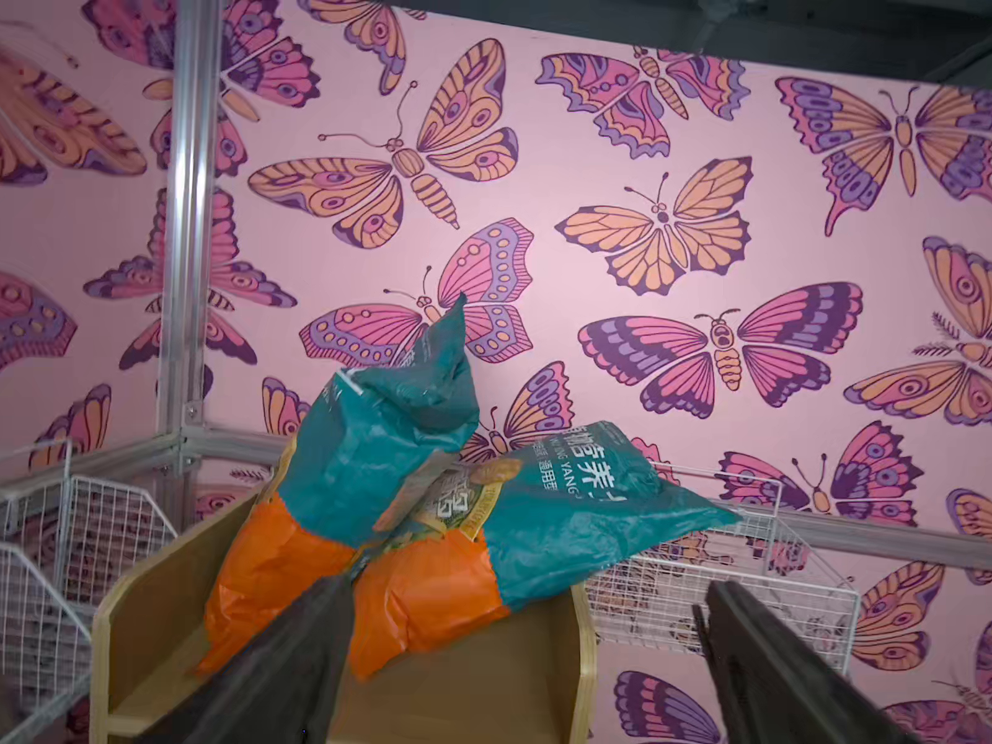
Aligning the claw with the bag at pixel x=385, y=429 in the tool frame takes 0.102 m to the left and 0.083 m down.
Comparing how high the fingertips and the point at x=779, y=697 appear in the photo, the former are higher.
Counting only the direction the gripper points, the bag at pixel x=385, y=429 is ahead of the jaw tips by 0.181 m.
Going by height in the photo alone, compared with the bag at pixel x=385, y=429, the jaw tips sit lower.
